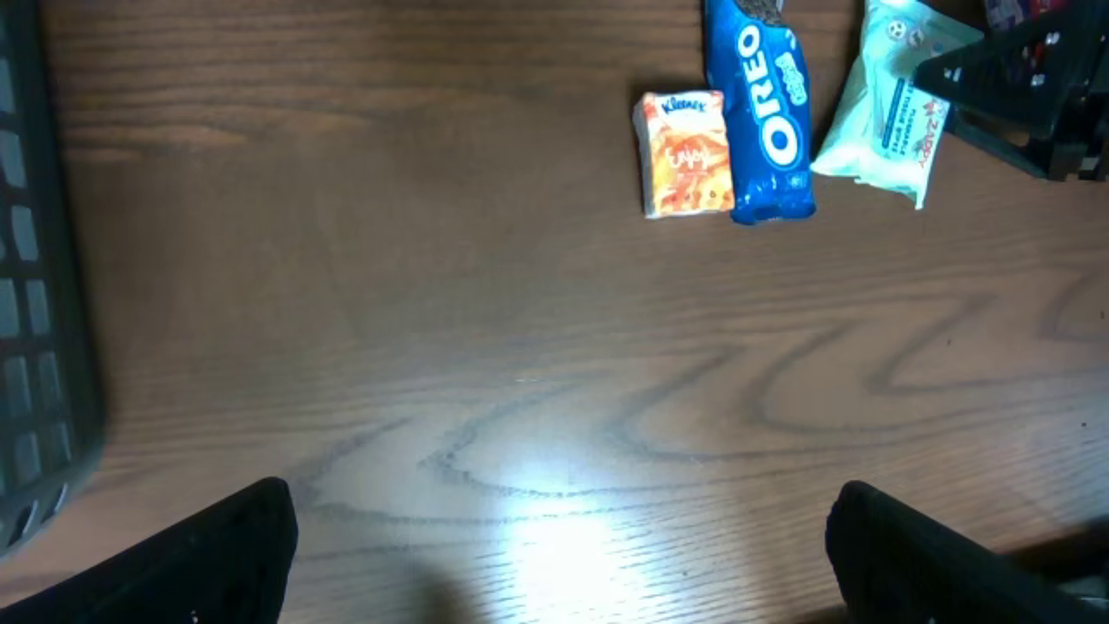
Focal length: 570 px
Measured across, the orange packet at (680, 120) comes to 0.05m.
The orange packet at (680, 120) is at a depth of 0.34m.
